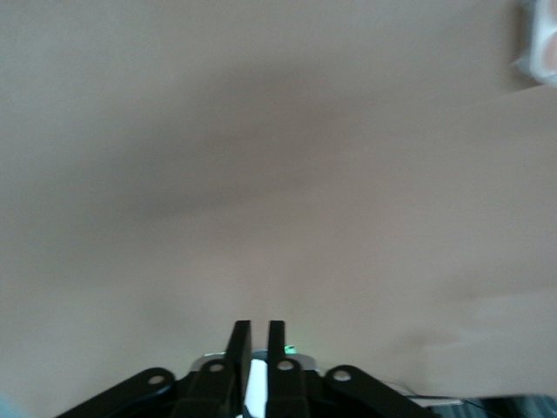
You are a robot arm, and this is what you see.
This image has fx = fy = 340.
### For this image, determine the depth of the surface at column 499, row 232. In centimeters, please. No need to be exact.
Its depth is about 48 cm.

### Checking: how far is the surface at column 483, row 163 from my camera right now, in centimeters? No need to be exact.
43 cm, roughly.

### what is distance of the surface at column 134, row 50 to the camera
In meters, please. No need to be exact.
Around 0.38 m.

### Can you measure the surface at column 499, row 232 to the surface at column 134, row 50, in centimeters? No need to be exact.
~54 cm

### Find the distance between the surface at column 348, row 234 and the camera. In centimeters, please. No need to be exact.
Somewhere near 50 cm.

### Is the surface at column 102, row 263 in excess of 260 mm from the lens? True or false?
true

